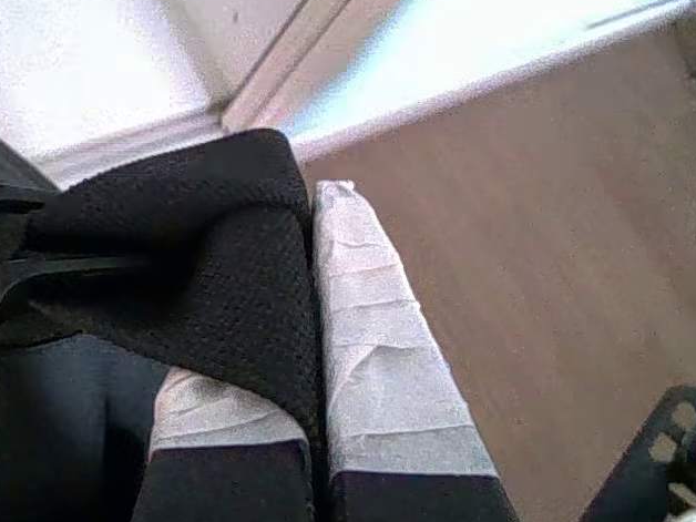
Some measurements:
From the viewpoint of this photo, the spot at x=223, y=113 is 98 centimeters away.
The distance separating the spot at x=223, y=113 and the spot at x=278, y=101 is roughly 15 centimeters.
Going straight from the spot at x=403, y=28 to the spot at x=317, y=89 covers 12 centimeters.
